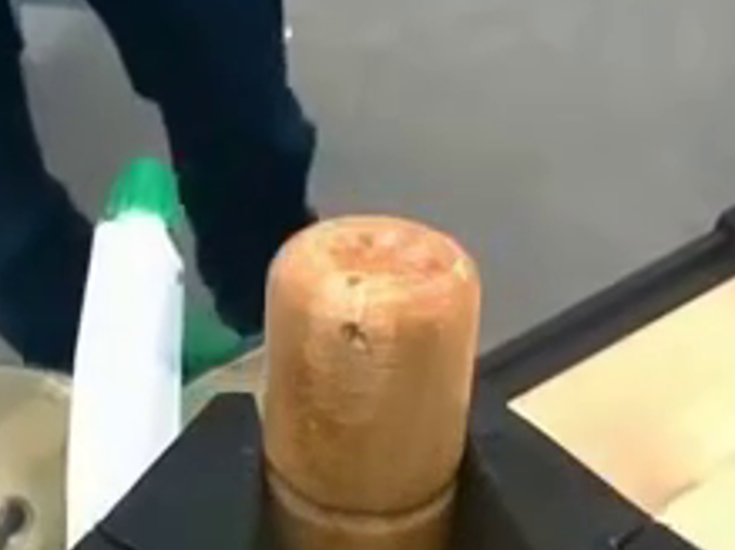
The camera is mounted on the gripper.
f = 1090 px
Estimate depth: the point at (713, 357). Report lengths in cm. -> Around 41 cm.
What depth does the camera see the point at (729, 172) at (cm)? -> It's roughly 159 cm from the lens.
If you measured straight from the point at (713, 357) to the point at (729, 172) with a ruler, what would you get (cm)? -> Somewhere around 125 cm.
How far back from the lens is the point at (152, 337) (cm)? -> 21 cm from the camera.
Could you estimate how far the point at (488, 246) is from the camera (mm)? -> Approximately 1503 mm.
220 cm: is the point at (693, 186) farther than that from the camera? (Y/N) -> N
